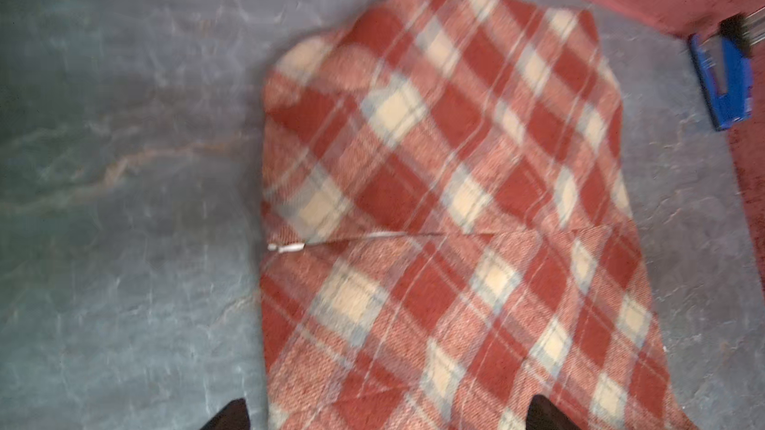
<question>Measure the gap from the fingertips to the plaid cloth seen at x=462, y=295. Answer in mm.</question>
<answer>Roughly 170 millimetres.</answer>
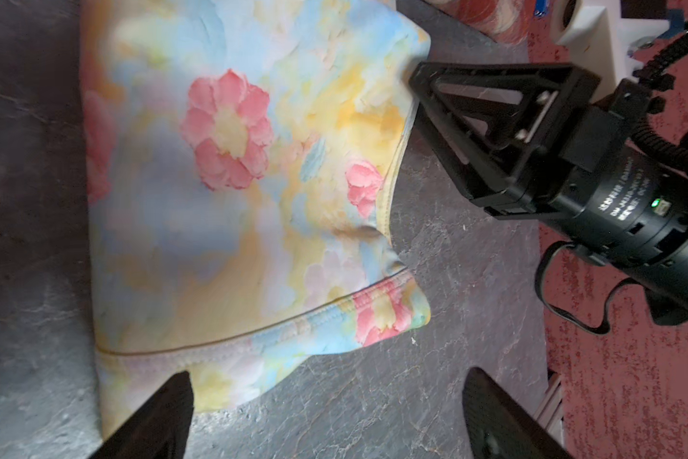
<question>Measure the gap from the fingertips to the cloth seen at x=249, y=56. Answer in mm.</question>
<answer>Roughly 133 millimetres.</answer>
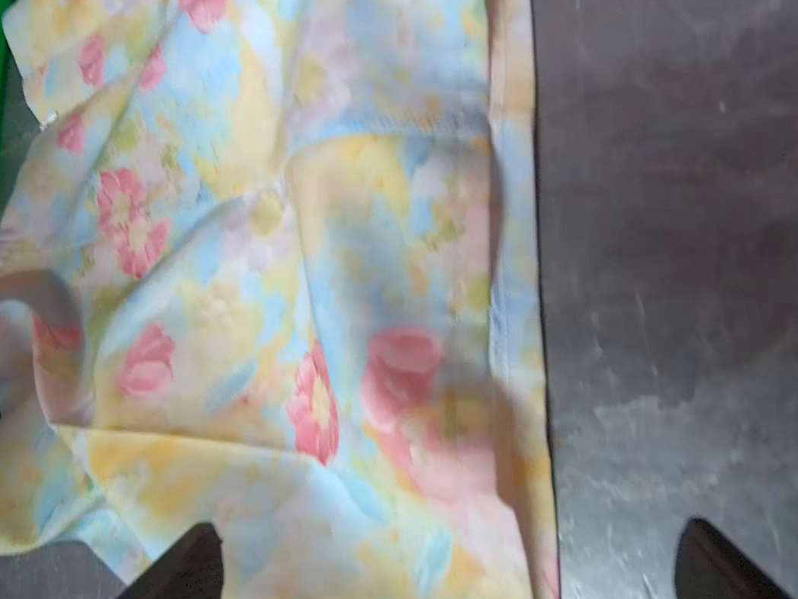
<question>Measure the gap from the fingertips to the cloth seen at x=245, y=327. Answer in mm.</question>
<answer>Roughly 165 millimetres.</answer>
